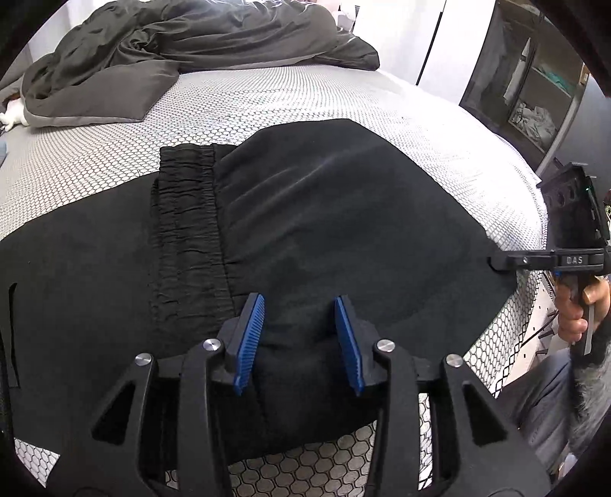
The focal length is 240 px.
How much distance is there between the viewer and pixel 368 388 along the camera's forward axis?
2.49 inches

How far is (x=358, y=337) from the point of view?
0.086 metres

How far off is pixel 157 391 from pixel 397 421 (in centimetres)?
7.4

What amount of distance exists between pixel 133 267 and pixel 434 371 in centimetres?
19.5

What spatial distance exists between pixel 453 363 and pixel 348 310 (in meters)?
0.054

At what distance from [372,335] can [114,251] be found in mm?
198

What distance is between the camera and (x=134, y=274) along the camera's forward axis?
142mm

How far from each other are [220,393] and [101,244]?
0.181 meters

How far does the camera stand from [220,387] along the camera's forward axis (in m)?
0.063

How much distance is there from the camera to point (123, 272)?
141mm

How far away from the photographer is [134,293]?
0.134 meters

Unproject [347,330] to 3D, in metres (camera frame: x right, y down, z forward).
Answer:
(0.019, 0.035, 0.092)

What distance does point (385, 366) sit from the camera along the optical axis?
70 mm

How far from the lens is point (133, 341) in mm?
115

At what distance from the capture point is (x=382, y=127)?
0.466 m

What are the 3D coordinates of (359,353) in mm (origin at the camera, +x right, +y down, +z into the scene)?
(21, 39, 77)

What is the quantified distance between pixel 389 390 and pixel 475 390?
3.1 centimetres

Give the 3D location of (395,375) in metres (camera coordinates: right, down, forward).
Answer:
(0.029, 0.041, 0.061)
